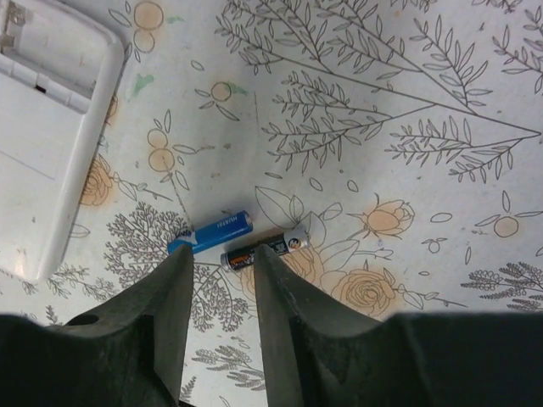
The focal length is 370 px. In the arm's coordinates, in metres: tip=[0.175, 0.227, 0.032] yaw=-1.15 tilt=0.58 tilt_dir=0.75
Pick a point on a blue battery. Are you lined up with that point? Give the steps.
Blue battery: at (232, 226)
Spot straight below the gripper: (232, 234)
Gap right in the image ≈ 0.000 m
Gap up in the image ≈ 0.003 m
Image right, in the arm's axes = (cos(yaw), sin(yaw)) = (cos(-1.15), sin(-1.15)) = (0.408, -0.913)
Image up, in the arm's axes = (-sin(yaw), cos(yaw)) = (0.913, 0.408)
Move = gap right × image right + gap up × image up = 0.000 × (0.408, -0.913) + 0.003 × (0.913, 0.408) = (0.003, 0.001) m
Goal = tip + move = (0.175, 0.227) + (0.003, 0.001) = (0.178, 0.228) m
Length of the move = √(0.003² + 0.001²) = 0.003 m
Lined up (within 0.02 m)? 0.003 < 0.02, so yes
